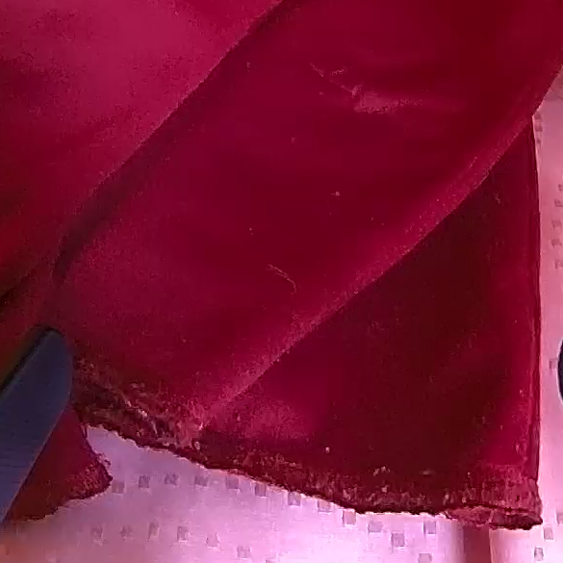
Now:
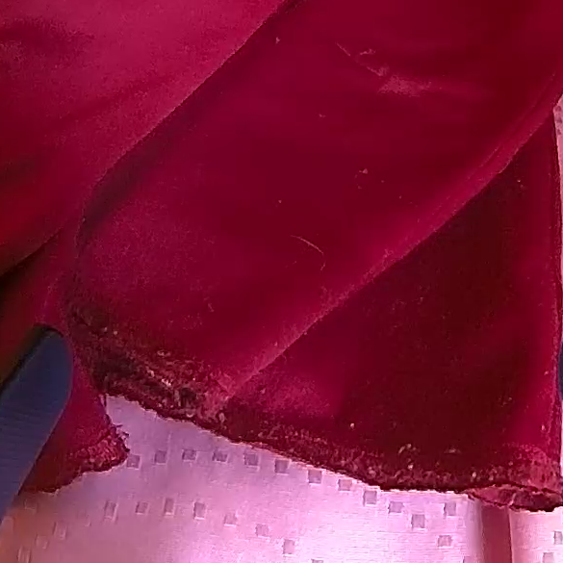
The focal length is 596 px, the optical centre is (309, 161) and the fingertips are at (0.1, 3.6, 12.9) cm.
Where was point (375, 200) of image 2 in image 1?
[347, 223]
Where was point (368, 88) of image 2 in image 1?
[341, 107]
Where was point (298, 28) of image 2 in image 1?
[270, 50]
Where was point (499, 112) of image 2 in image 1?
[476, 124]
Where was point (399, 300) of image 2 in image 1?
[374, 322]
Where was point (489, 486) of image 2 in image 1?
[463, 507]
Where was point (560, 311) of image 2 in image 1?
[538, 327]
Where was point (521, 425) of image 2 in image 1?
[495, 446]
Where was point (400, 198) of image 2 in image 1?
[373, 219]
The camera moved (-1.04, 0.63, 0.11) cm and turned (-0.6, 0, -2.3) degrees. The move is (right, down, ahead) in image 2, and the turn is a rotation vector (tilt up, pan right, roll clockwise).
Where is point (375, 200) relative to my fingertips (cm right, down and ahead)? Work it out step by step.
Match in image 1: (347, 223)
Lens distortion: small
With the camera's turn undone = (347, 223) rotated by (0.6, 0, 2.3) degrees = (345, 218)
Shift in x = 345 − 375 = -30 px
Pixels from centre = 345 − 309 = 36 px
Depth = (focal length × move right − pixels from centre × move ahead) ÷ shift = (596 × (-1.04) − 36 × 0.11) ÷ (-30) = (-619.84 − 3.96) ÷ (-30) = -623.8 ÷ (-30) = 20.8 cm
Right of the camera = (x − centre x) × depth ÷ focal length = (375 − 309) × 20.8 ÷ 596 = 2.3 cm
Down from the camera = (y − centre y) × depth ÷ focal length = (200 − 161) × 20.8 ÷ 596 = 1.4 cm
From the fingertips = (right, down, depth) − fingertips = (2.3, 1.4, 20.8) − (0.1, 3.6, 12.9) = (2.2, -2.2, 7.9) cm
Between the fingers? no
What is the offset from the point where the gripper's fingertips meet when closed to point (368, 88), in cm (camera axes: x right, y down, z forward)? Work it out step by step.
Match in image 1: (341, 107)
Lens distortion: small
With the camera's turn undone = (341, 107) rotated by (0.6, 0, 2.3) degrees = (343, 102)
Shift in x = 343 − 368 = -25 px
Pixels from centre = 343 − 309 = 34 px
Depth = (focal length × move right − pixels from centre × move ahead) ÷ shift = (596 × (-1.04) − 34 × 0.11) ÷ (-25) = (-619.84 − 3.74) ÷ (-25) = -623.58 ÷ (-25) = 24.9 cm
Right of the camera = (x − centre x) × depth ÷ focal length = (368 − 309) × 24.9 ÷ 596 = 2.5 cm
Down from the camera = (y − centre y) × depth ÷ focal length = (88 − 161) × 24.9 ÷ 596 = -3.0 cm
From the fingertips = (right, down, depth) − fingertips = (2.5, -3.0, 24.9) − (0.1, 3.6, 12.9) = (2.4, -6.6, 12.0) cm
Between the fingers? no
